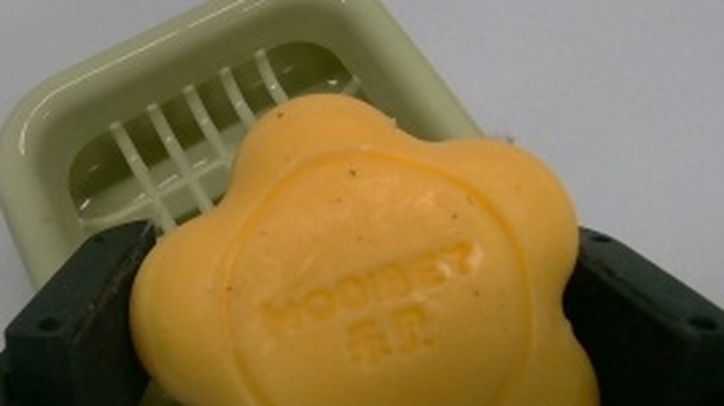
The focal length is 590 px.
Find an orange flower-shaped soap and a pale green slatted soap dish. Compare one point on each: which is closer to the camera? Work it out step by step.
Orange flower-shaped soap: pixel (351, 326), depth ≈ 6.6 cm
Pale green slatted soap dish: pixel (122, 135), depth ≈ 12.5 cm
Depths: 6.6 < 12.5
Closer: orange flower-shaped soap
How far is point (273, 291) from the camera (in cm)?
6.7
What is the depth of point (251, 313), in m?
0.067
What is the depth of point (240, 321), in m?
0.067
